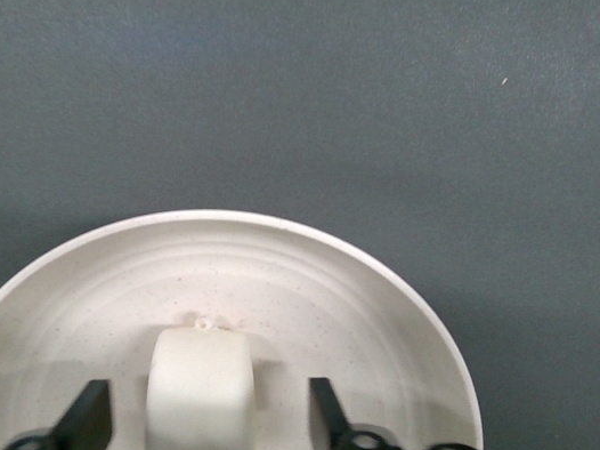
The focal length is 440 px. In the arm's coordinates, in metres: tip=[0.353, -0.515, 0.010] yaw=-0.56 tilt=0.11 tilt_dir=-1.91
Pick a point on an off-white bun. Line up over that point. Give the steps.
Off-white bun: at (200, 427)
Going straight down, the gripper lands at: (210, 415)
Error right in the image ≈ -0.003 m
Error up in the image ≈ 0.008 m, ignoring height (the point only appears below the landing spot because of the viewpoint)
Image right, in the arm's axes = (cos(yaw), sin(yaw)) = (cos(-0.56), sin(-0.56)) = (0.847, -0.531)
Image up, in the arm's axes = (-sin(yaw), cos(yaw)) = (0.531, 0.847)
Move = error right · image right + error up · image up = -0.003 · (0.847, -0.531) + 0.008 · (0.531, 0.847) = (0.002, 0.008) m
Target = tip + move = (0.353, -0.515) + (0.002, 0.008) = (0.355, -0.507) m
Distance to move = √(0.002² + 0.008²) = 0.008 m
Lined up before the move (within 0.02 m)? 0.008 < 0.02, so yes
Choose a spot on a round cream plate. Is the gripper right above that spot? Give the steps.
Round cream plate: at (212, 230)
Going straight down, the gripper lands at: (210, 415)
Error right in the image ≈ 0.002 m
Error up in the image ≈ 0.068 m
Image right, in the arm's axes = (cos(yaw), sin(yaw)) = (cos(-0.56), sin(-0.56)) = (0.847, -0.531)
Image up, in the arm's axes = (-sin(yaw), cos(yaw)) = (0.531, 0.847)
Move = error right · image right + error up · image up = 0.002 · (0.847, -0.531) + 0.068 · (0.531, 0.847) = (0.038, 0.057) m
Target = tip + move = (0.353, -0.515) + (0.038, 0.057) = (0.391, -0.458) m
Distance to move = √(0.038² + 0.057²) = 0.069 m
Lined up (within 0.02 m)? 0.069 ≥ 0.02, so no
